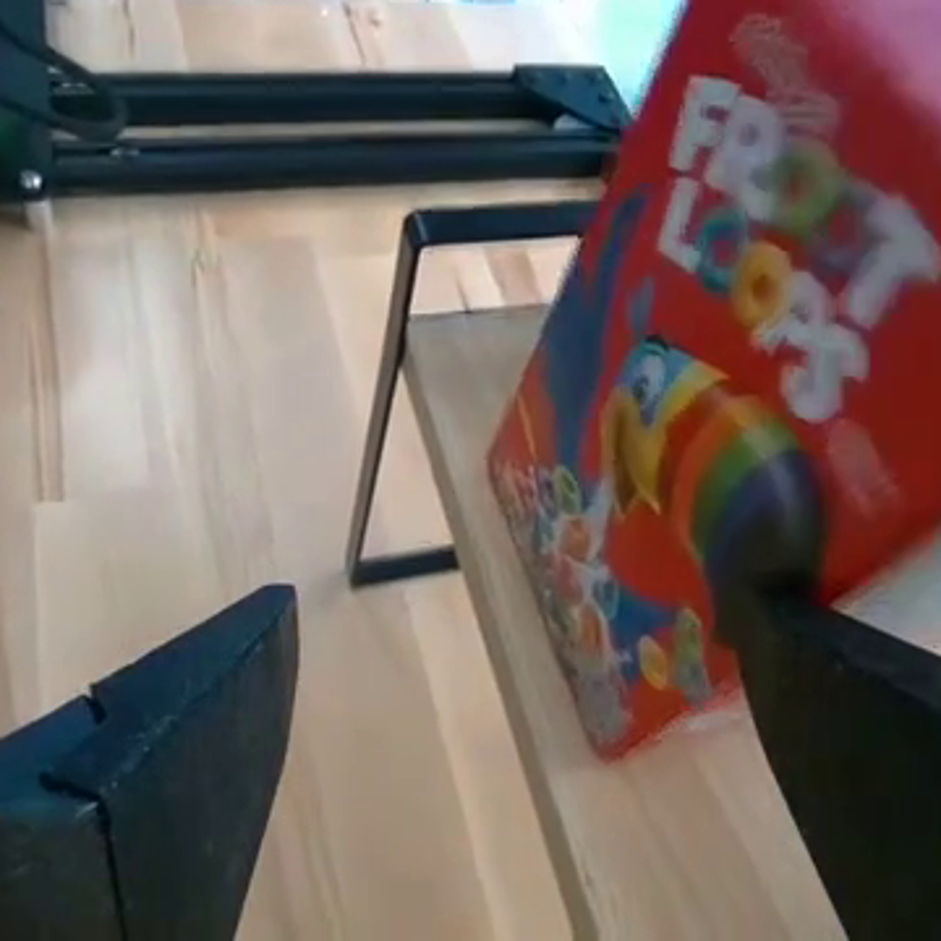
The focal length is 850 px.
teleop check: sideways distance from claw to the red cardboard cereal box at <785, 393>? No need to be exact.
Answer: 3 cm to the right
